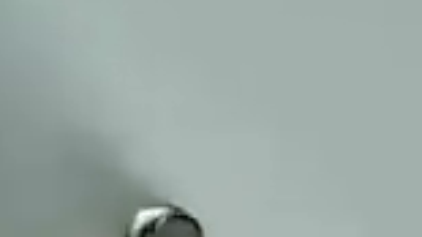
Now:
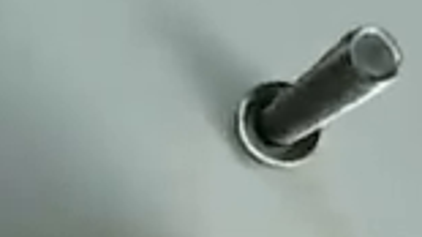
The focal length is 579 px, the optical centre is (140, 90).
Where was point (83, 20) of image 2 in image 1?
[9, 130]
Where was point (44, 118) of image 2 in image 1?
out of view
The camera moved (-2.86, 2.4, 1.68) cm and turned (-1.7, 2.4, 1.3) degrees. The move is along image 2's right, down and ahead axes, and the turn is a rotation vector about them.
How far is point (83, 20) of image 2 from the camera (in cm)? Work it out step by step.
Same point in image 1: (9, 130)
Lens distortion: small
With the camera's turn undone = (9, 130) rotated by (1.7, -2.4, -1.3) degrees = (-16, 116)
Shift in x = -16 - 83 = -99 px
Pixels from centre = -16 - 140 = -156 px
Depth = (focal length * move right - pixels from centre * move ahead) / shift = (579 * (-2.86) - (-156) * 1.68) / (-99) = (-1655.94 - (-262.08)) / (-99) = -1393.86 / (-99) = 14.1 cm
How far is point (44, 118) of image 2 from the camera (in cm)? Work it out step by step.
Same point in image 1: out of view, so can't triangulate
Depth by eye ~ 13.2 cm
